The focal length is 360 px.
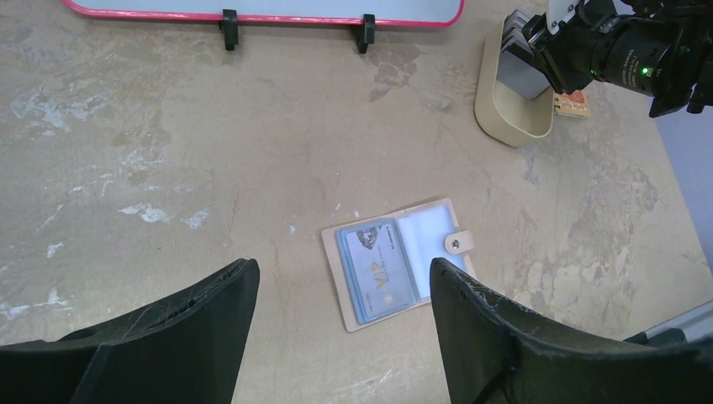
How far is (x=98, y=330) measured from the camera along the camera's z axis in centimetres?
7.5

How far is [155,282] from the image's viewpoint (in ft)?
0.99

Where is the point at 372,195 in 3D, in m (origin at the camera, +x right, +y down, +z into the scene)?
(0.012, -0.011, 0.399)

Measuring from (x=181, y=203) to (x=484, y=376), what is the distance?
0.31 meters

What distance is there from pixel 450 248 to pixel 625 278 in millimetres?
331

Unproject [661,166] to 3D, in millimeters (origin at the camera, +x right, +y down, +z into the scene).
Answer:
(526, -69, 628)

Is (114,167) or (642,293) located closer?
(114,167)

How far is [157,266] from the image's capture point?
30.6cm

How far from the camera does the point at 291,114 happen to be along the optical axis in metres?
0.39

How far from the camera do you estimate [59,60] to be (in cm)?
31.4

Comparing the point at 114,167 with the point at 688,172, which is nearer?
the point at 114,167

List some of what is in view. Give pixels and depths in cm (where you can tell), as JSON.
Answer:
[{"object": "dish", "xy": [504, 118]}, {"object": "light blue card", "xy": [380, 273], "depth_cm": 37.2}]

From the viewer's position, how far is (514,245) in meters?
0.46

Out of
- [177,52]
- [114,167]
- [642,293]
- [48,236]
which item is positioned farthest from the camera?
[642,293]

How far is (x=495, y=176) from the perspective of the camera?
1.556 feet

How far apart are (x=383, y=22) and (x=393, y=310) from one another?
32.0 centimetres

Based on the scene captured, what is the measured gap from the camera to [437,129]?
456 mm

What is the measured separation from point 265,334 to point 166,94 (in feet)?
0.80
